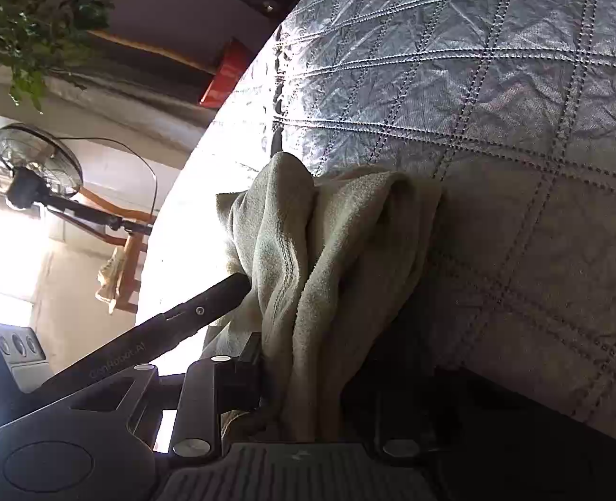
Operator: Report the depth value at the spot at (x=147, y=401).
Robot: About 7.1 cm
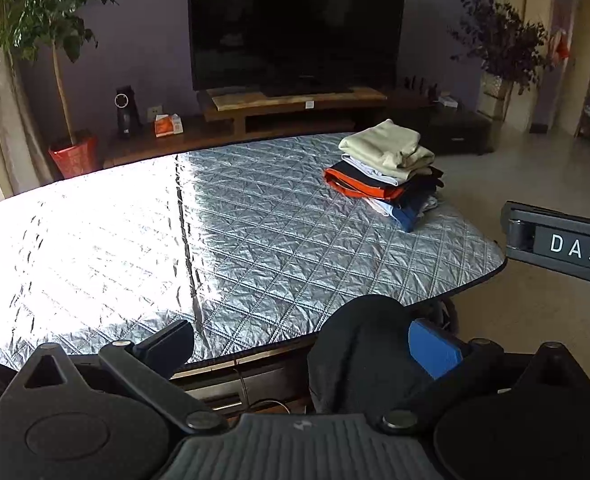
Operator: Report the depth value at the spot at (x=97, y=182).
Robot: About 81.4 cm
